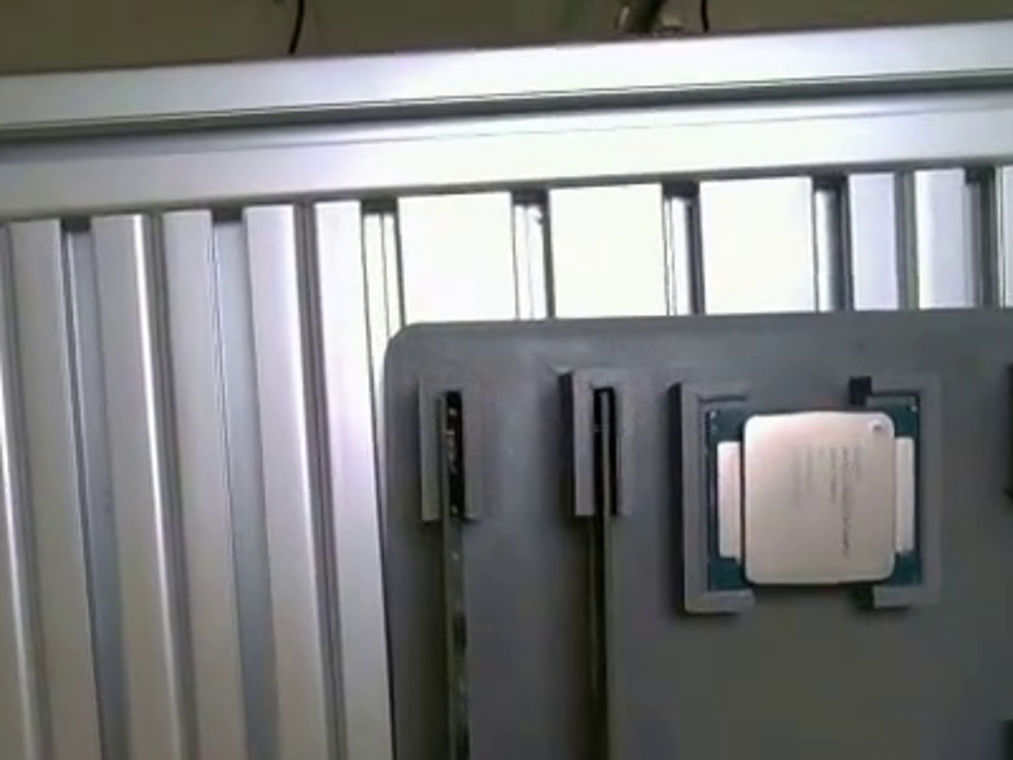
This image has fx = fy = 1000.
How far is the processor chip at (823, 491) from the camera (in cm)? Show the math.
Real size ≈ 4.2 cm
Opposite edges: (823, 412), (823, 584)
Apparent size = 584 − 412 = 172 px
Distance = focal length × real size ÷ apparent size = 1000 × 4.2 ÷ 172 = 24.4 cm
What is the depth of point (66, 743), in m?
0.271
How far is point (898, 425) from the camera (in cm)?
24.5
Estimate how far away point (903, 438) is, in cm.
24.5
